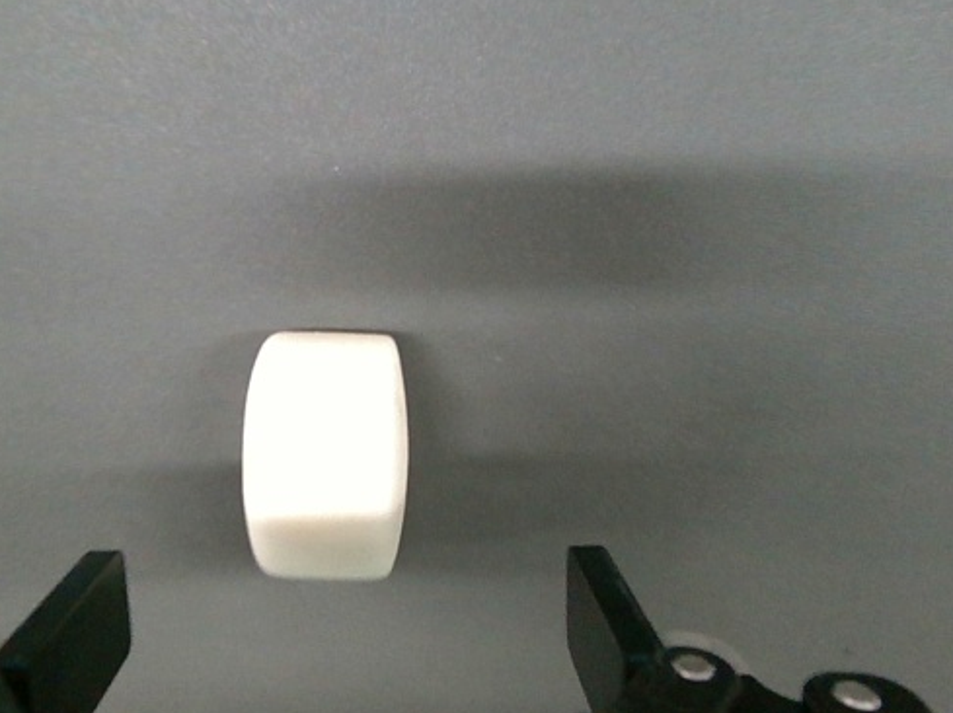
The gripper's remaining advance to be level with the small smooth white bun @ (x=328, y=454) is 0.6 cm.
